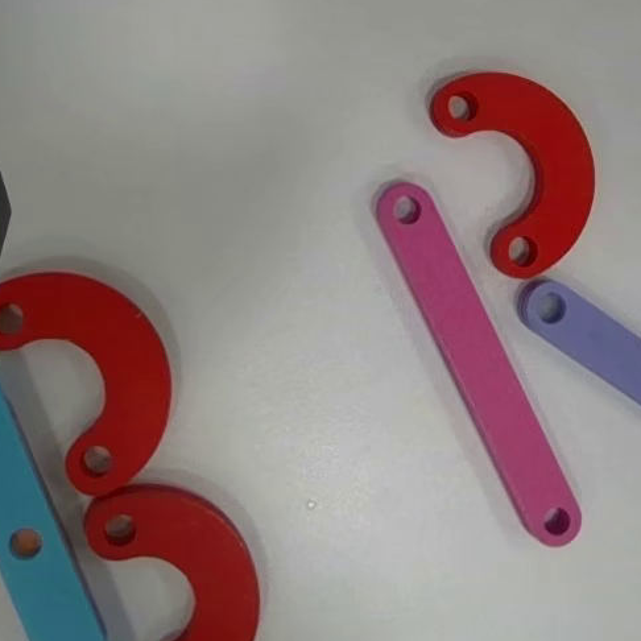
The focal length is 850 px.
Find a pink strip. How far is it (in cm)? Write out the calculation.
Pixel: (412, 226)
Edges: (391, 183), (565, 543)
Span in pixels = sqrt((565 - 391)**2 + (543 - 183)**2) = 400 px
Actual span ~ 13.2 cm
Depth = focal length * actual span / span in pixels = 850 * 13.2 / 400 = 28.1 cm
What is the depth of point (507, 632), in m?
0.280
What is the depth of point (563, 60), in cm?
28.5
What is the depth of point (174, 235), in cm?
26.8
